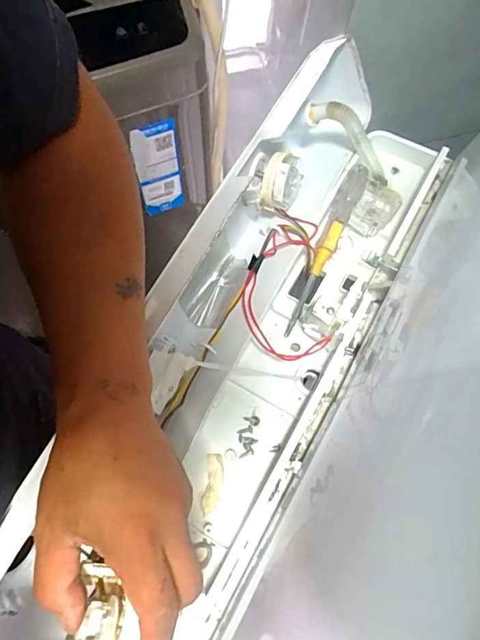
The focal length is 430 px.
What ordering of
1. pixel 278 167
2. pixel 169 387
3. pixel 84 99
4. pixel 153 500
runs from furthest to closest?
pixel 278 167 > pixel 169 387 > pixel 84 99 > pixel 153 500

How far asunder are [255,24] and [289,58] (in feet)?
0.50

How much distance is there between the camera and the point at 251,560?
1.116 ft

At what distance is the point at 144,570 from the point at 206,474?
168mm

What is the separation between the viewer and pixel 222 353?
40.0cm

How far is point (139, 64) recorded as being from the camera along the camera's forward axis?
48.1 cm

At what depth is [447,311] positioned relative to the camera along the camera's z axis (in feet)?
1.40

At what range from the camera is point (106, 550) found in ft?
0.74

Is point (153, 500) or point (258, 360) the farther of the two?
point (258, 360)

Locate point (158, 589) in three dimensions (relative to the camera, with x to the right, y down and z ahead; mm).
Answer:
(-43, 143, 227)

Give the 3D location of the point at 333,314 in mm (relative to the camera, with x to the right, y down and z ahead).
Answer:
(85, -5, 388)

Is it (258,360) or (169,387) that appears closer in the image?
(169,387)

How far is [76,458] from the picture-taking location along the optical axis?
0.796 ft

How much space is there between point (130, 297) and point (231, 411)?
0.18 metres

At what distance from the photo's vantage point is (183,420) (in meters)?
0.38

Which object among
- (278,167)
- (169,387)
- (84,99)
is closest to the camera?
(84,99)

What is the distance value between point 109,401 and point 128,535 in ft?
0.25

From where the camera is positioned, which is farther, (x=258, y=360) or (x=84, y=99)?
(x=258, y=360)

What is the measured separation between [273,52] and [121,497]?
1.40 meters

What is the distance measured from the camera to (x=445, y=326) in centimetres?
42.3

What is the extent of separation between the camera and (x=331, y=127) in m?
0.53

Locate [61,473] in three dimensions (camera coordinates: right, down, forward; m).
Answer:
(-0.100, 0.086, 0.241)

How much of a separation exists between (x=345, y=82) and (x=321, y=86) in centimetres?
3.0
